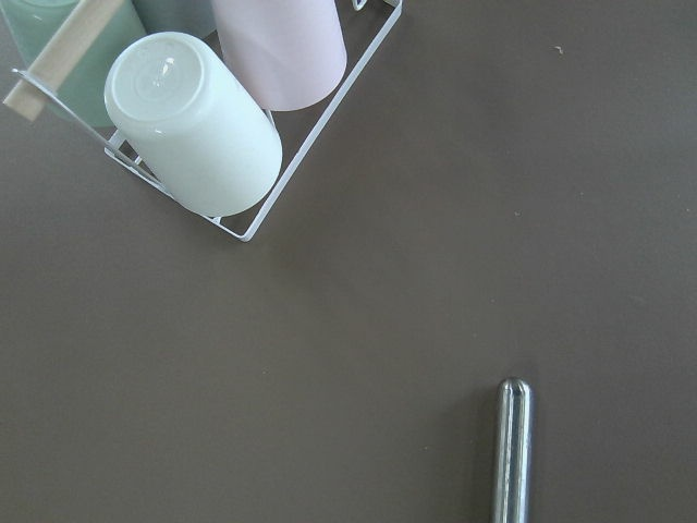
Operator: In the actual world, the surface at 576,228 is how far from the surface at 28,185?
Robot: 42.3 cm
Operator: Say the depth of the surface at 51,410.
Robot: 37.0 cm
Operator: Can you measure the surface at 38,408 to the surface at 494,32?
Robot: 45.0 cm
